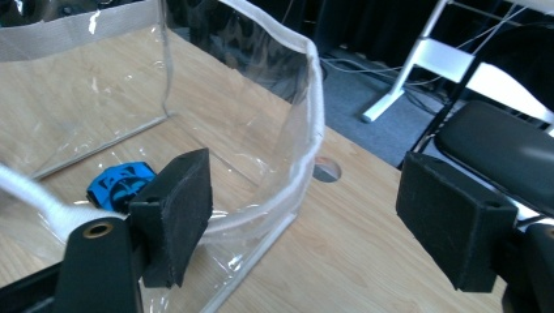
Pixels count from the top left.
[request] Give the depth of pixel column 489, row 284 relative to the camera.
a) 72 mm
b) 47 mm
[reply] a
[request] Give the depth of pixel column 392, row 110 relative to the camera.
a) 3400 mm
b) 1676 mm
[reply] b
[request] Give the depth of pixel column 109, row 18 relative to the camera.
a) 270 mm
b) 136 mm
[reply] a
[request] Give the depth of pixel column 403, row 133 relative to the camera.
a) 828 mm
b) 1526 mm
c) 2812 mm
d) 5184 mm
[reply] b
[request] Give the depth of pixel column 442, row 209 relative to the camera.
a) 394 mm
b) 230 mm
c) 79 mm
d) 134 mm
[reply] c
[request] Give the depth of pixel column 192, row 236 relative to the camera.
a) 85 mm
b) 60 mm
[reply] a
[request] Judging from the image, how far is pixel column 392, row 110 from pixel column 192, row 236?
a) 4325 mm
b) 1767 mm
c) 2765 mm
d) 6764 mm
[reply] b
